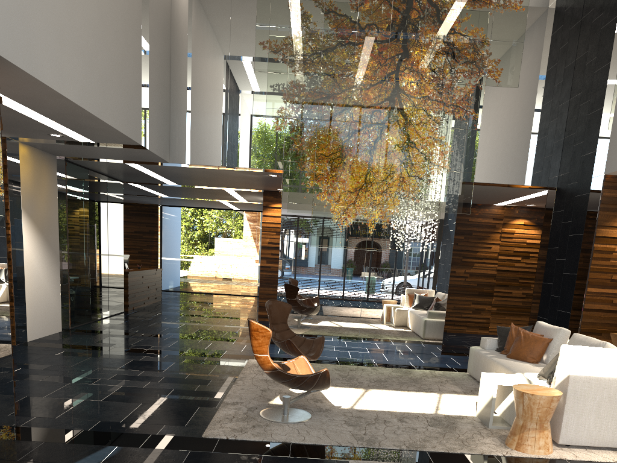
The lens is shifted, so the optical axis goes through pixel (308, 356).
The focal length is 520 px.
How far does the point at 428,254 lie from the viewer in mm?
8443

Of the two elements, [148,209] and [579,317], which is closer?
[579,317]

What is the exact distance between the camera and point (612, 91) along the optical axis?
6.81m

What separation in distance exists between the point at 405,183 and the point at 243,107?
285 centimetres

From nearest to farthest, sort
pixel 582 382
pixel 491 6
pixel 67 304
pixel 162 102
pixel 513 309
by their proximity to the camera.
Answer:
pixel 582 382, pixel 491 6, pixel 162 102, pixel 67 304, pixel 513 309

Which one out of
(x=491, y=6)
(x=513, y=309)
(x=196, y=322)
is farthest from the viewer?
(x=513, y=309)

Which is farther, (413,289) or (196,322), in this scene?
(196,322)

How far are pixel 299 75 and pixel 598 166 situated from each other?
424 centimetres

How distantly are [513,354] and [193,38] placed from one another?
259 inches

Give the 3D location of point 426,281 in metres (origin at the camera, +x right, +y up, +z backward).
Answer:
(1.93, 1.22, -8.53)

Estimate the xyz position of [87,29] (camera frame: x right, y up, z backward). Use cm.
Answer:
(-217, 321, -510)

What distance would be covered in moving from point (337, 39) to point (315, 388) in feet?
16.7

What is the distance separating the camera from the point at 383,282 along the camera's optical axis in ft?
28.0

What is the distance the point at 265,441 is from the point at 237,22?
6.76 m

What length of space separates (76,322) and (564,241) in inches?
323

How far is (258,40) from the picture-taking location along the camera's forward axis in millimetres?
7010

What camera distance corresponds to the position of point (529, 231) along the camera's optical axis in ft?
36.8

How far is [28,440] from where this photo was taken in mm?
3980

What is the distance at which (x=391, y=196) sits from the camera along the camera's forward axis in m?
7.39

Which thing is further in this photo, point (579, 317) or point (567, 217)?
point (567, 217)

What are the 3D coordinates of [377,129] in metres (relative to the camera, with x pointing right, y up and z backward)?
(0.96, 3.15, -7.22)

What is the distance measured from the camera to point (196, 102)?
26.3 ft

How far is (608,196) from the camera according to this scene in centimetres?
692
